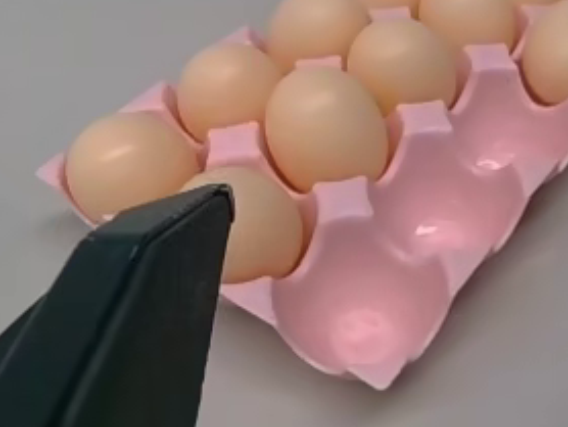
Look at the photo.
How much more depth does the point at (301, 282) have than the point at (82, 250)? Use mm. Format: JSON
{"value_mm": 149}
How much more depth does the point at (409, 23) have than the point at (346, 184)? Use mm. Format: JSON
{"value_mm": 39}
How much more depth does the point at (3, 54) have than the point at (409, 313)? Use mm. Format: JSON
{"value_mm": 128}
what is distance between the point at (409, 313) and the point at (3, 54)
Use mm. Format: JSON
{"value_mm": 217}
